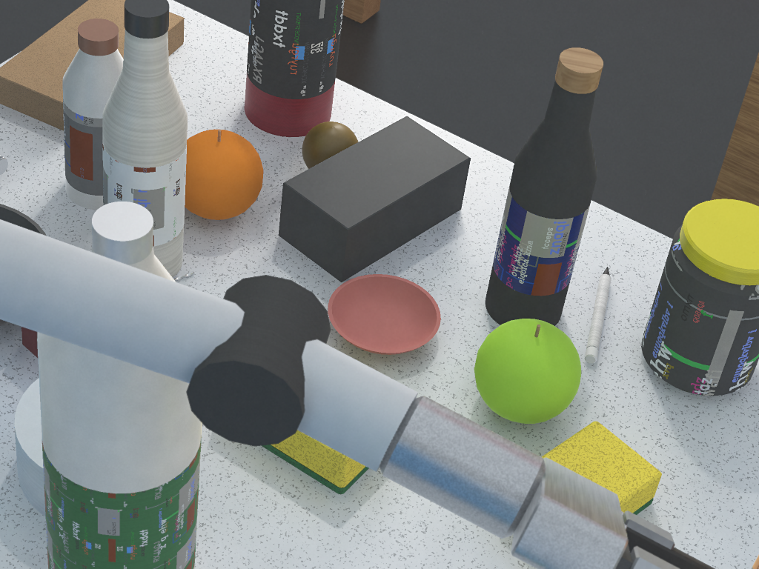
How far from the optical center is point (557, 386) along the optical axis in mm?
1102

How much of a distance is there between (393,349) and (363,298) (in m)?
0.055

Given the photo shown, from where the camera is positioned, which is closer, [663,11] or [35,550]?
[35,550]

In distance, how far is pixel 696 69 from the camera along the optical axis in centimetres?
304.6

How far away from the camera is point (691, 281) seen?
1121 mm

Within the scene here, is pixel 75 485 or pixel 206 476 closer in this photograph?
pixel 75 485

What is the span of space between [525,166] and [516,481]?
46.9 cm

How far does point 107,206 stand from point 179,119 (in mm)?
338

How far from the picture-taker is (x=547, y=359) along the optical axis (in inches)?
43.35

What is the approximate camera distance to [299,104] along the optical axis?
52.70 inches

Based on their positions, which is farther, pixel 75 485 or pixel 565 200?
pixel 565 200

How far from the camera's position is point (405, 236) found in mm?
1267

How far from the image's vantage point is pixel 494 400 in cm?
111.5

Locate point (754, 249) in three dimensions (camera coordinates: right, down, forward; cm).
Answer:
(26.3, -2.5, 111.7)

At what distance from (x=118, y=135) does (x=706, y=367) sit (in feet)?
1.486

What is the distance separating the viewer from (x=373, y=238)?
1.231 meters

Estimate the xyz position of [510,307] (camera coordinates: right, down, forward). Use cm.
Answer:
(9.8, 1.7, 120.1)
